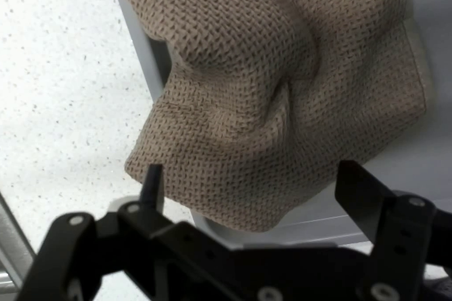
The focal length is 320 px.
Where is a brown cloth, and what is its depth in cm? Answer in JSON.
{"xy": [297, 84], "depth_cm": 21.3}
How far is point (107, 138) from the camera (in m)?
0.282
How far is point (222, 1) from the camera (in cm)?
18.3
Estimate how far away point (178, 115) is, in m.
0.224
